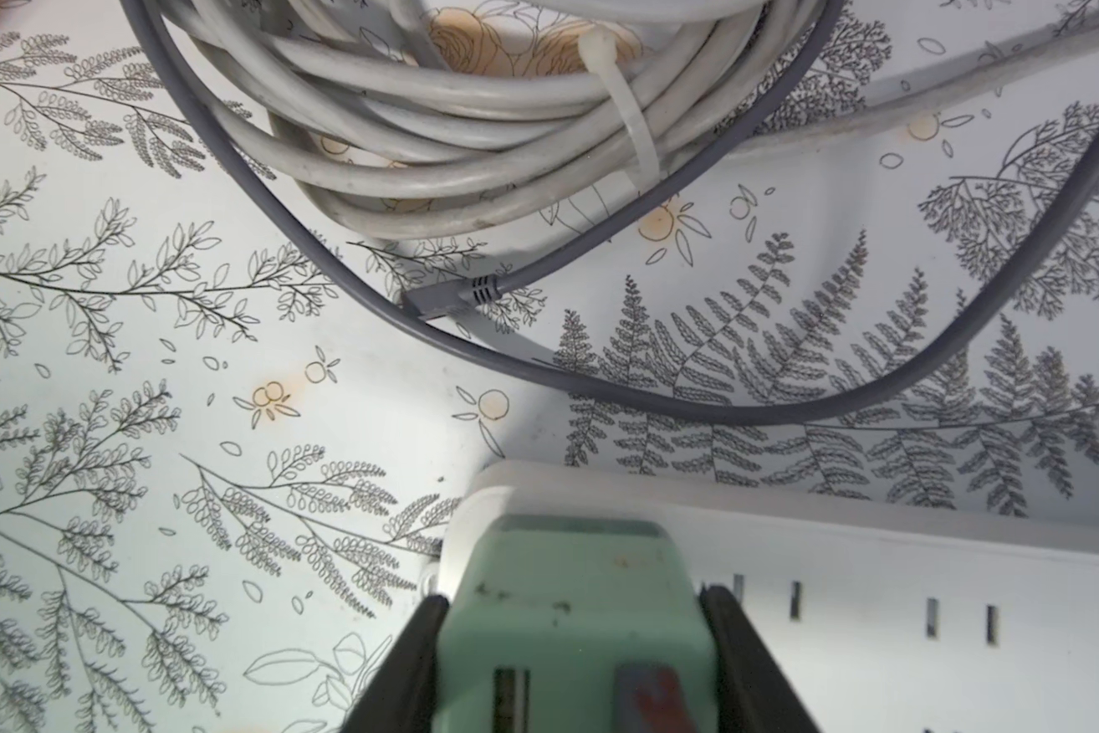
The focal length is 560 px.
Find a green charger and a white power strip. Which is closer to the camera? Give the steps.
Green charger: pixel (573, 602), depth: about 7.8 cm
White power strip: pixel (1024, 661), depth: about 11.3 cm
Depths: 7.8 < 11.3
Closer to the camera: green charger
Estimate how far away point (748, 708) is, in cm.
7.0
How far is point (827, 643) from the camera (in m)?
0.114
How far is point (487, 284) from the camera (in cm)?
15.6
